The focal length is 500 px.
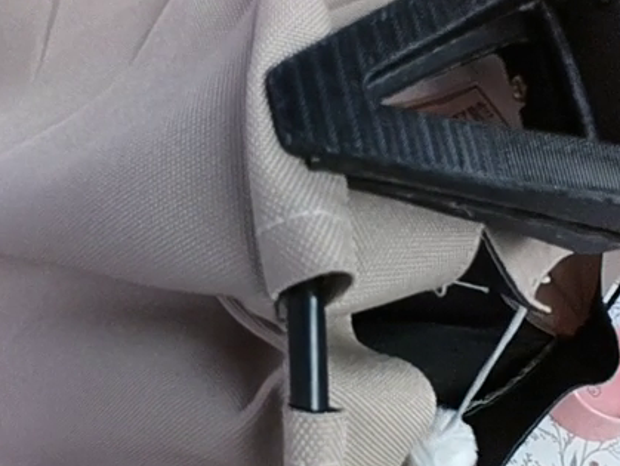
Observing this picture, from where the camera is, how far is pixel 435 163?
0.229 ft

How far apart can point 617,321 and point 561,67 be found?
52.9cm

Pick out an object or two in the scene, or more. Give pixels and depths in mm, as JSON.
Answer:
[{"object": "black pole", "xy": [305, 340], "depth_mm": 72}]

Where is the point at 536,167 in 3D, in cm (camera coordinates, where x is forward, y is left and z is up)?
(6.8, -3.3, 1.0)

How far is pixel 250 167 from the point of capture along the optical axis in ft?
0.25

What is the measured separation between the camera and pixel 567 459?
35.5cm

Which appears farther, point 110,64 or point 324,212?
point 110,64

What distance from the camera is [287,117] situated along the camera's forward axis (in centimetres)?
7.3

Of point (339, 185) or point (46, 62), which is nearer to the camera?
point (339, 185)

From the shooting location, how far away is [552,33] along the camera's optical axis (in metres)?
0.08

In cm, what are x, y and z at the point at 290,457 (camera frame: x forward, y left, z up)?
(6.8, 0.3, -3.3)

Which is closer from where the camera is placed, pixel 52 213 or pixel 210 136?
pixel 210 136

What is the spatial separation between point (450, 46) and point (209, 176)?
4.6cm

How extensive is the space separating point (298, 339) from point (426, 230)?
35mm

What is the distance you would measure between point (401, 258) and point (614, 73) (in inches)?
2.03

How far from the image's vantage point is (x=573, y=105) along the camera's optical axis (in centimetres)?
8.6

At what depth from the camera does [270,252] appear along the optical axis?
0.242 ft

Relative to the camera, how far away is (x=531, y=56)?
98 millimetres
